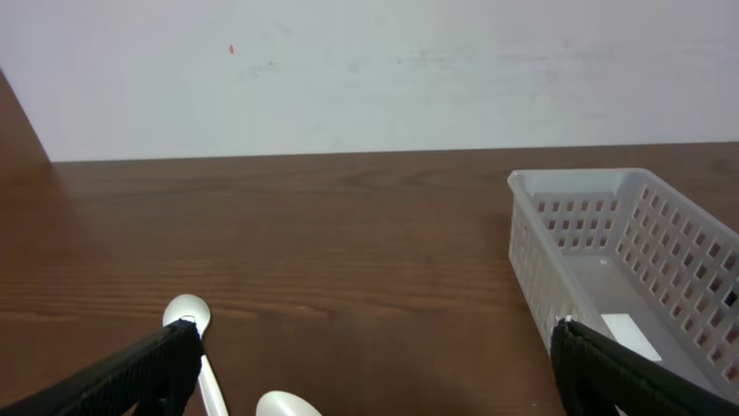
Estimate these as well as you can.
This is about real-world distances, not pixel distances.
As the crow flies, point [1, 113] to point [704, 328] is 860 millimetres.
In camera coordinates, point [704, 328] has a depth of 263 millimetres.
The depth of point [17, 143] is 571 millimetres.
